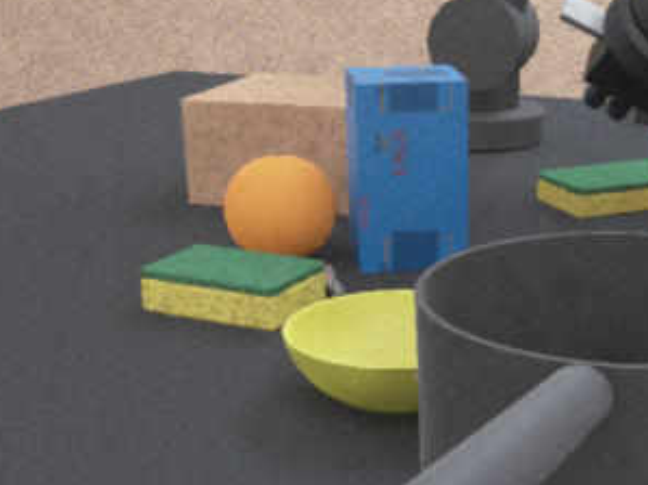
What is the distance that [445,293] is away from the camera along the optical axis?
20.83 inches

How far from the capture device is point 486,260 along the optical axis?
54.9cm

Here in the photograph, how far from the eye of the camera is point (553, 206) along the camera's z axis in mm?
988

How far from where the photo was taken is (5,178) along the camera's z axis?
3.750 feet

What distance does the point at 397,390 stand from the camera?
577 mm

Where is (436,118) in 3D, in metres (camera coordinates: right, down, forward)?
(0.073, -0.080, 0.809)

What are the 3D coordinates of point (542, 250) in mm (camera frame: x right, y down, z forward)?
(99, 3, 561)

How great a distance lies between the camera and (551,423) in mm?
340

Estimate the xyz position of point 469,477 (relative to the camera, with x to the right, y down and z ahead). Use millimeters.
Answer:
(33, 53, 279)

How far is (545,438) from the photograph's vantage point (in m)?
0.329

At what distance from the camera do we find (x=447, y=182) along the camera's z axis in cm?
82.1

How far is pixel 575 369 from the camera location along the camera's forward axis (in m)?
0.402
